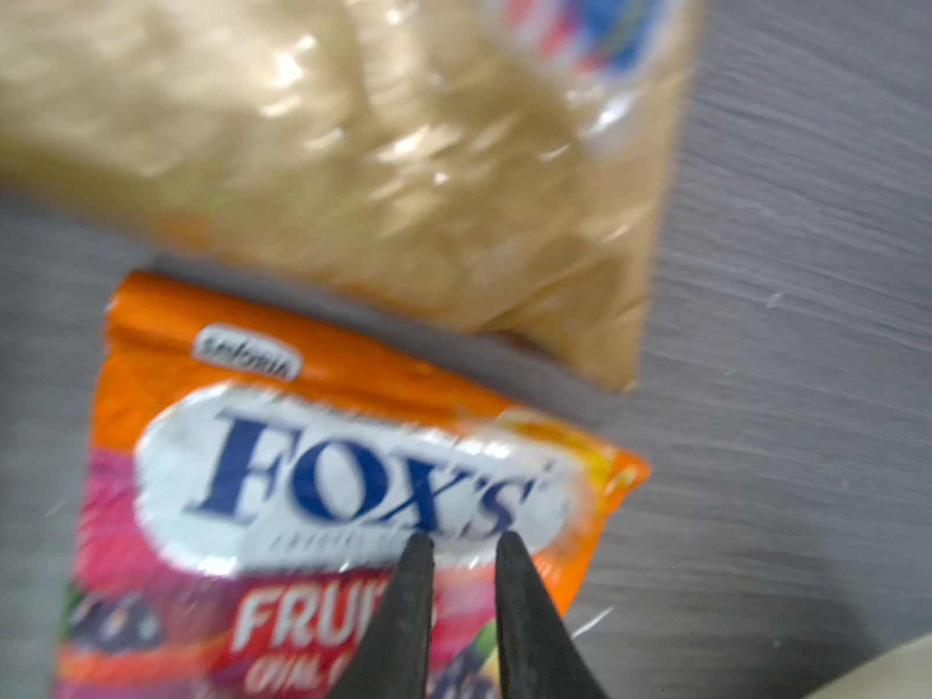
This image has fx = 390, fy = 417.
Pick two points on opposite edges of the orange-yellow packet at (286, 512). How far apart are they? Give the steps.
Real size ≈ 11.5 cm
Edge pixels: (88, 484), (590, 556)
Size in pixels = sqrt((590 - 88)^2 + (556 - 484)^2) = 507 px
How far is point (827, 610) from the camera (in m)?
0.150
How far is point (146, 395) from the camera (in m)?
0.078
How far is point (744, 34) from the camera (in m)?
0.117
